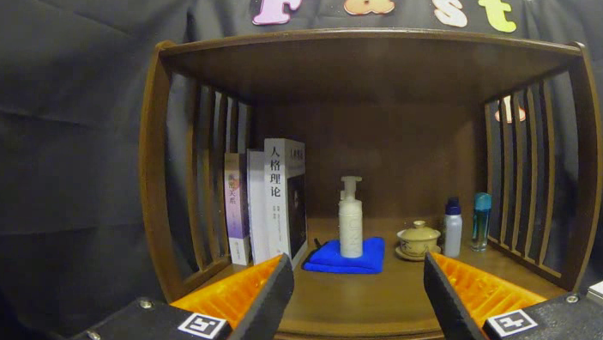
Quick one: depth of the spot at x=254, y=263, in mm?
Roughly 486 millimetres.
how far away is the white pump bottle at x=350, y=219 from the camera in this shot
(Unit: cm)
Somewhere near 50.6 centimetres.
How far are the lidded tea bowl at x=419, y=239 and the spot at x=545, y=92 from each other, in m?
It comes to 0.365 metres.
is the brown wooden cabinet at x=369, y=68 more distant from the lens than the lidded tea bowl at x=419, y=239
Nope.
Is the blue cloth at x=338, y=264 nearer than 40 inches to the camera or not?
Yep.
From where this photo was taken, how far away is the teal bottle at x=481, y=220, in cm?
47.2 centimetres.
